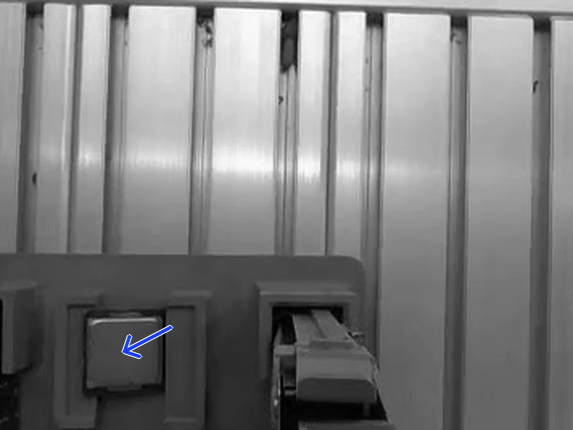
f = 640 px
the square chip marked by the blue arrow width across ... 3.2 centimetres.
